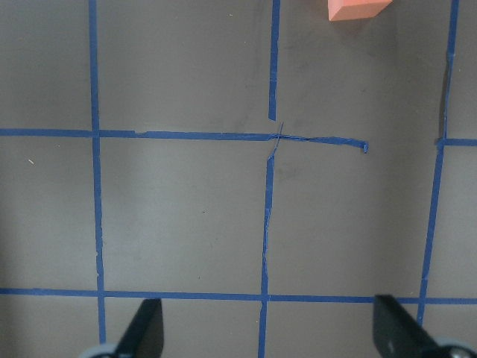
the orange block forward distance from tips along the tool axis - 29.0 centimeters
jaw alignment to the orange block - 13.3 centimeters to the right, 23.6 centimeters up
